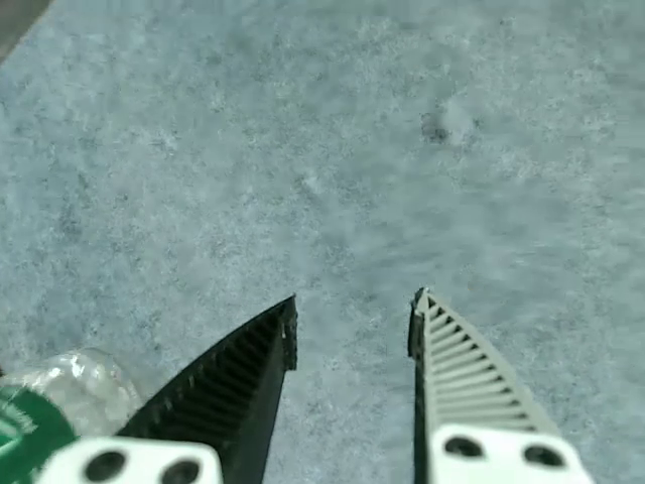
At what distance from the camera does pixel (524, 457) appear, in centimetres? 7.5 cm
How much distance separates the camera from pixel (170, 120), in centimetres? 24.4 cm
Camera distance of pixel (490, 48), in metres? 0.214 m
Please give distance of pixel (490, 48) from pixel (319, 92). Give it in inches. 3.2 in
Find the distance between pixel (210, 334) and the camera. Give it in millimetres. 247 mm
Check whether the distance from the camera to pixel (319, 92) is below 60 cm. Yes
